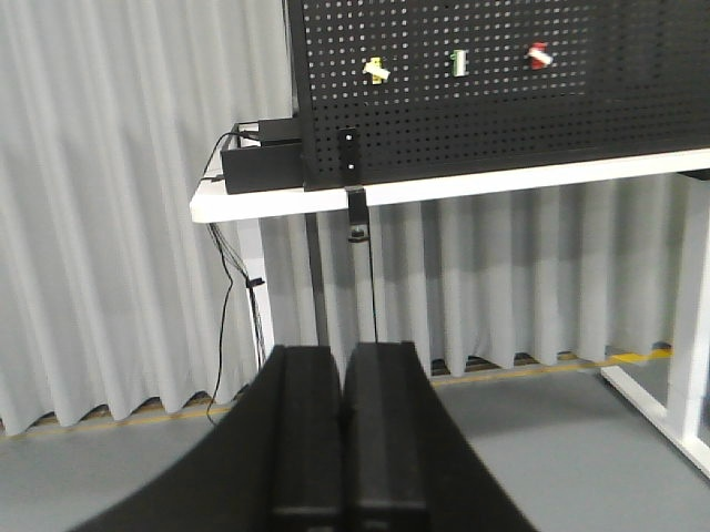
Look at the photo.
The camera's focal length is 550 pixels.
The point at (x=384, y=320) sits 170.0 centimetres from the camera.
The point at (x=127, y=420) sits 172.4 centimetres from the camera.
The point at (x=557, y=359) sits 183.6 centimetres from the camera.
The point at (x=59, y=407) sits 167.6 centimetres from the camera.
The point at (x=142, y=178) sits 152.4 centimetres from the camera.
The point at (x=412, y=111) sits 84.4 centimetres from the camera.
